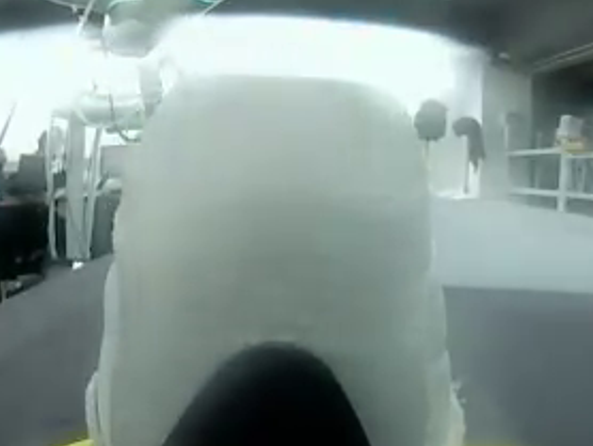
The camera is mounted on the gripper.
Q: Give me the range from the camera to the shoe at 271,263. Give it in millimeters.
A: around 74 millimeters
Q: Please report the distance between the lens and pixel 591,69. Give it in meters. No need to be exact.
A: around 4.15 meters
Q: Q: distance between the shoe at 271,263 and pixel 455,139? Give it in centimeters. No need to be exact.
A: around 530 centimeters
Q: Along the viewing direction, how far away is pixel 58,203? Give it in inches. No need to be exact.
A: around 83 inches
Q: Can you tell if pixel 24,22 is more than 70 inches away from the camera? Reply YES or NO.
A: YES
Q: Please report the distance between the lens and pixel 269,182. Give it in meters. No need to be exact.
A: around 0.08 meters
